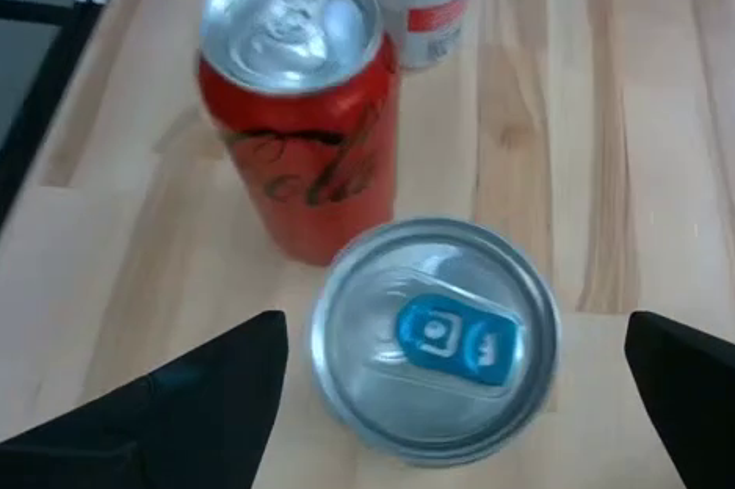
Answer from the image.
After turning this image a quarter turn clockwise, is the silver-topped can at (436, 323) above or below the red Coca-Cola can at (296, 58)?

below

If the silver-topped can at (436, 323) were packed so it is in the same image column as the red Coca-Cola can at (296, 58), would that mean pushing it left?

yes

